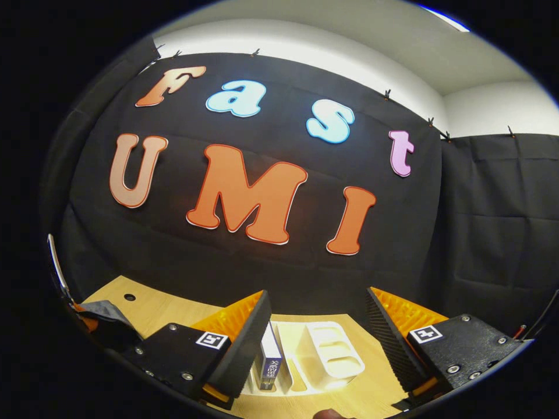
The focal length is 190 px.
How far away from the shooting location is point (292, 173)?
62.4 cm

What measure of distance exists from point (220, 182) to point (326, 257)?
1.640ft

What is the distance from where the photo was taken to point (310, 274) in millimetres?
695

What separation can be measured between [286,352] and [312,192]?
614 millimetres

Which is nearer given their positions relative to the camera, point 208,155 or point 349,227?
point 208,155

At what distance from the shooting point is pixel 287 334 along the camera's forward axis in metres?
0.408

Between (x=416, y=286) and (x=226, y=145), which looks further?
(x=416, y=286)

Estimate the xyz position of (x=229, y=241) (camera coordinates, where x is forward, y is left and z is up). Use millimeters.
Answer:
(634, 179, -126)

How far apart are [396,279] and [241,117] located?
1090 mm

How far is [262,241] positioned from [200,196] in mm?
278

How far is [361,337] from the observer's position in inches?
20.82

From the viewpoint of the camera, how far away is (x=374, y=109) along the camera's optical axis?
68.4 cm

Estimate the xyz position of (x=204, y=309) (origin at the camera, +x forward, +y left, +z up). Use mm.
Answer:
(623, 330, -454)

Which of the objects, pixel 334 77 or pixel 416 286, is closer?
pixel 334 77

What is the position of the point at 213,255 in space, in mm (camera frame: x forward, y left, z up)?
(640, 245, -187)

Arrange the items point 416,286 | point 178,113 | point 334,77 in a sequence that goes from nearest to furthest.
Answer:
point 178,113, point 334,77, point 416,286

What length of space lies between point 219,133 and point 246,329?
657 mm

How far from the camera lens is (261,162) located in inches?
24.03

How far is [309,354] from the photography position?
13.45 inches

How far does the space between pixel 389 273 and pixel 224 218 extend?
793 mm

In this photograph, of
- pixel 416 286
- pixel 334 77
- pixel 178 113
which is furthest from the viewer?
pixel 416 286

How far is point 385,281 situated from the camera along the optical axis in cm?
75.3

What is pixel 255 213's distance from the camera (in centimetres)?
62.6
